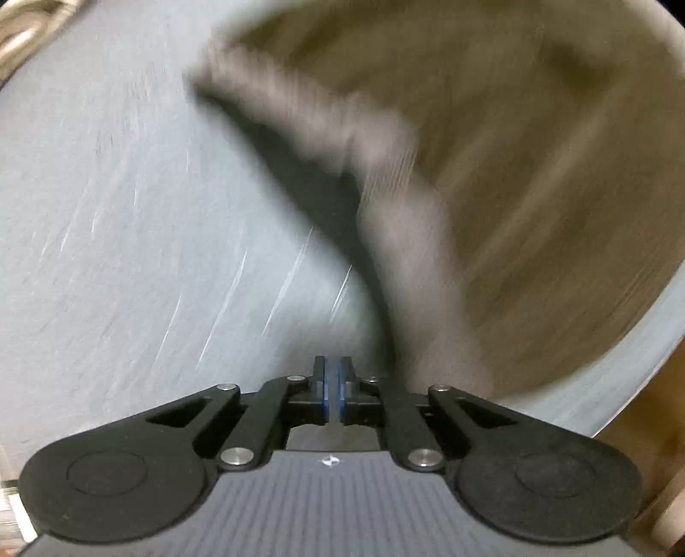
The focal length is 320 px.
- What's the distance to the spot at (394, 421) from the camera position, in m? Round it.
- About 0.08 metres
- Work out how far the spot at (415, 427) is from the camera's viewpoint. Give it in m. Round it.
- About 0.08 metres
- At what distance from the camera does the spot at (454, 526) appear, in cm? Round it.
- About 4 centimetres
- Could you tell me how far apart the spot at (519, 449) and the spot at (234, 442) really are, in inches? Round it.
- About 3 inches
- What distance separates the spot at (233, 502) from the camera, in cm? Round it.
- About 5 centimetres
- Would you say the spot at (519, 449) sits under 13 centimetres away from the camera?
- Yes
